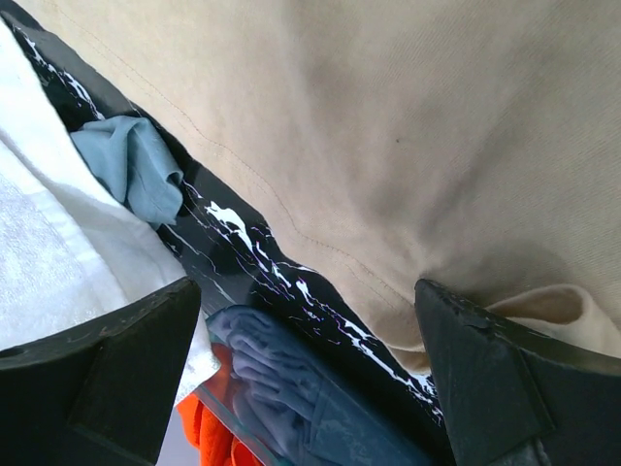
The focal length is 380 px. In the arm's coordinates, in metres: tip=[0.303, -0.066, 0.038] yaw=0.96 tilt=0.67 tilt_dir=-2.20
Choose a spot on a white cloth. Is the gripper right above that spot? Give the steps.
White cloth: pixel (81, 257)
Spot straight below the gripper: (343, 248)
Gap right in the picture ≈ -0.166 m
Gap up in the picture ≈ -0.080 m
Picture right, in the arm's axes = (cos(yaw), sin(yaw)) = (cos(0.96), sin(0.96)) = (0.574, 0.819)
Picture up, in the arm's axes = (-sin(yaw), cos(yaw)) = (-0.819, 0.574)
Move = gap right × picture right + gap up × picture up = -0.166 × (0.574, 0.819) + (-0.080) × (-0.819, 0.574) = (-0.030, -0.182) m
Target = tip + move = (0.303, -0.066) + (-0.030, -0.182) = (0.273, -0.248) m
Length of the move = √((-0.030)² + (-0.182)²) = 0.184 m
Lined up (within 0.02 m)? 0.184 ≥ 0.02, so no
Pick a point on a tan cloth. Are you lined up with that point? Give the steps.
Tan cloth: pixel (410, 140)
Spot straight below the gripper: (343, 248)
Gap right in the picture ≈ 0.017 m
Gap up in the picture ≈ 0.062 m
Picture right, in the arm's axes = (cos(yaw), sin(yaw)) = (cos(0.96), sin(0.96)) = (0.574, 0.819)
Picture up, in the arm's axes = (-sin(yaw), cos(yaw)) = (-0.819, 0.574)
Move = gap right × picture right + gap up × picture up = 0.017 × (0.574, 0.819) + 0.062 × (-0.819, 0.574) = (-0.041, 0.050) m
Target = tip + move = (0.303, -0.066) + (-0.041, 0.050) = (0.262, -0.016) m
Length of the move = √((-0.041)² + 0.050²) = 0.065 m
Lined up (within 0.02 m)? 0.065 ≥ 0.02, so no
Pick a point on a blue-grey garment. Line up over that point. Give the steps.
Blue-grey garment: pixel (123, 150)
Spot straight below the gripper: (343, 248)
Gap right in the picture ≈ -0.165 m
Gap up in the picture ≈ -0.021 m, ignoring height (the point only appears above the landing spot because of the viewpoint)
Picture right, in the arm's axes = (cos(yaw), sin(yaw)) = (cos(0.96), sin(0.96)) = (0.574, 0.819)
Picture up, in the arm's axes = (-sin(yaw), cos(yaw)) = (-0.819, 0.574)
Move = gap right × picture right + gap up × picture up = -0.165 × (0.574, 0.819) + (-0.021) × (-0.819, 0.574) = (-0.078, -0.147) m
Target = tip + move = (0.303, -0.066) + (-0.078, -0.147) = (0.225, -0.213) m
Length of the move = √((-0.078)² + (-0.147)²) = 0.166 m
Lined up already (within 0.02 m)? 0.166 ≥ 0.02, so no
